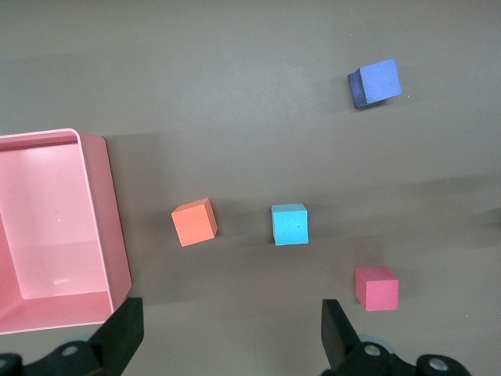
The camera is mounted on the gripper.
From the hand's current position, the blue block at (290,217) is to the right.
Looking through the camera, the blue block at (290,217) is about 51.8 cm away.
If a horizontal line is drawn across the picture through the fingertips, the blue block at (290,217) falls above it.
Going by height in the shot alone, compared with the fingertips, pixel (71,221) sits higher.
